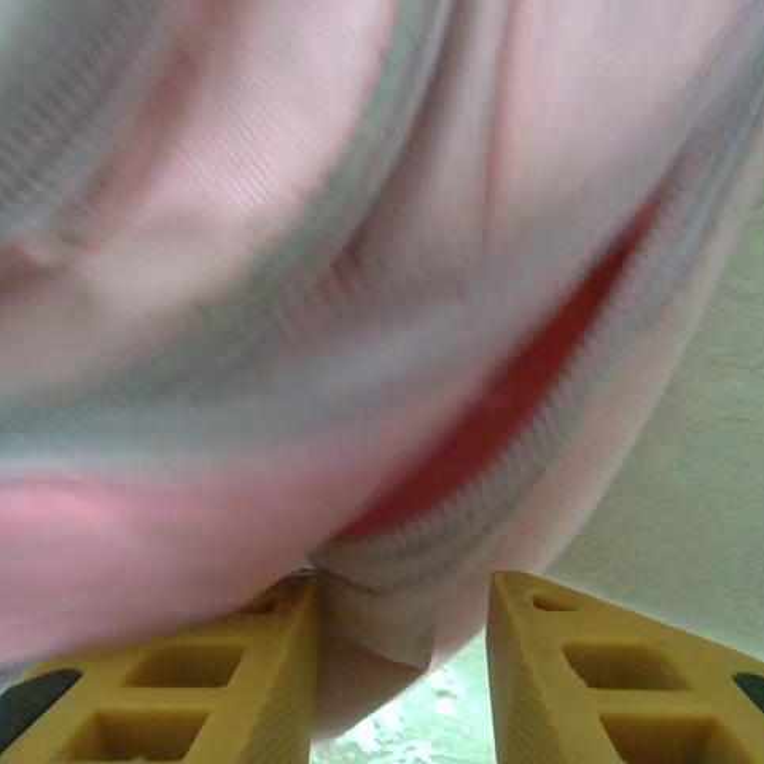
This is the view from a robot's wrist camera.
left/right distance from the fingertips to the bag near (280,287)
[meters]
About 0.015m left.
